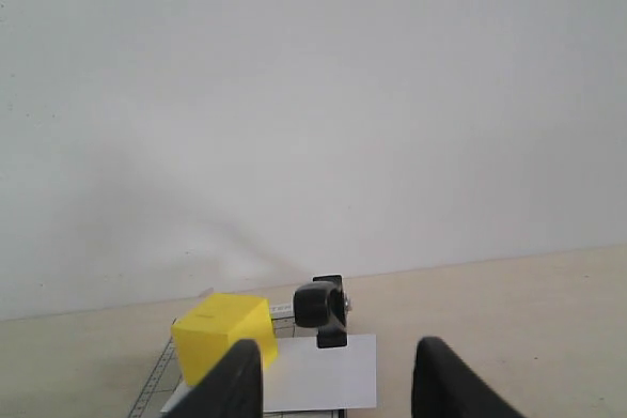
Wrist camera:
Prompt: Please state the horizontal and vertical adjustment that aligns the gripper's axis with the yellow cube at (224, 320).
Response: 9.3 cm left, then 15.2 cm down

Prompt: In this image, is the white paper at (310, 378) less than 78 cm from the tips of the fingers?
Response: yes

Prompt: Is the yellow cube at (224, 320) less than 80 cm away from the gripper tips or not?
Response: yes

